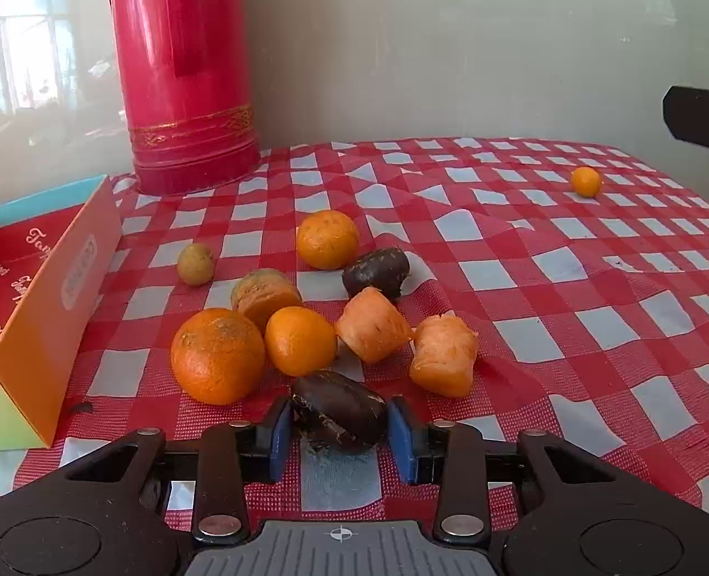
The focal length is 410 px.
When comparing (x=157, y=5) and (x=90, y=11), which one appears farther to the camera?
(x=90, y=11)

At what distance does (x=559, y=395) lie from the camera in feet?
0.544

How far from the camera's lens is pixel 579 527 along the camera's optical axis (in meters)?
0.054

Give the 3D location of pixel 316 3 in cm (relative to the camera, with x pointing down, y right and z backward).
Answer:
(-36.3, -4.5, -43.3)

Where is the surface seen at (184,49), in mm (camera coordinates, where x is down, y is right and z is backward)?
(-218, -151, -306)

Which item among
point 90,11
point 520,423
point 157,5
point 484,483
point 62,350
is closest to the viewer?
point 484,483

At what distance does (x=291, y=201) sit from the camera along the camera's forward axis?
0.354 meters

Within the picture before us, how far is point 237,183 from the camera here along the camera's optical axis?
40.5 centimetres

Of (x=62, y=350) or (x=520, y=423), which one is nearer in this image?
(x=520, y=423)

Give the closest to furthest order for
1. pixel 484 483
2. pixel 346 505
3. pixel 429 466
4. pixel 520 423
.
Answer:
pixel 484 483, pixel 429 466, pixel 346 505, pixel 520 423

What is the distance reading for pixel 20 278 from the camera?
0.264 meters

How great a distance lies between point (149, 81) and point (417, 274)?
320 mm

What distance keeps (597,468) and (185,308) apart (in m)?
0.221

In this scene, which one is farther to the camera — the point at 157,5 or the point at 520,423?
the point at 157,5

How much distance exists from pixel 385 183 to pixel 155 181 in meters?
0.235

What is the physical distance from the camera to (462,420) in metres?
0.161

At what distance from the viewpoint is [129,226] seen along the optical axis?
337 mm

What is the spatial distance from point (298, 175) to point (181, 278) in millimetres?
203

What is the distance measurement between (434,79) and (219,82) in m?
0.297

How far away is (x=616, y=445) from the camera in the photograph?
0.138 m

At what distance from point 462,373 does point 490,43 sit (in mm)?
522

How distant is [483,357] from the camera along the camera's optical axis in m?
0.186

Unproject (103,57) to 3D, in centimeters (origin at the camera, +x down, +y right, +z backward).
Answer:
(-31.2, -32.8, -41.2)
